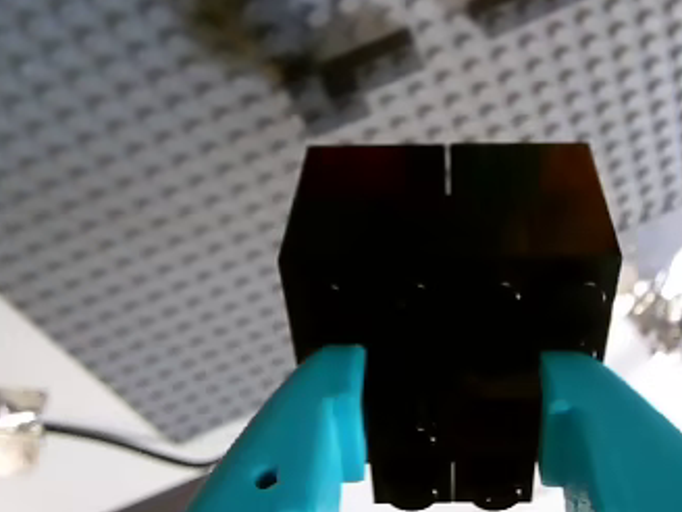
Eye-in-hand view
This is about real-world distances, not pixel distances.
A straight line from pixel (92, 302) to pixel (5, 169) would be 5.0 cm long.
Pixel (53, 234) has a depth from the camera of 21.1 cm.
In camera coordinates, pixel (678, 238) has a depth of 25.2 cm.
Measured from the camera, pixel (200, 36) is 17.6 cm away.
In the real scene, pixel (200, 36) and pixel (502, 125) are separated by 8.2 cm, point to point.
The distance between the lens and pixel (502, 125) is 20.6 cm.
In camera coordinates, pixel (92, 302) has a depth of 23.1 cm.
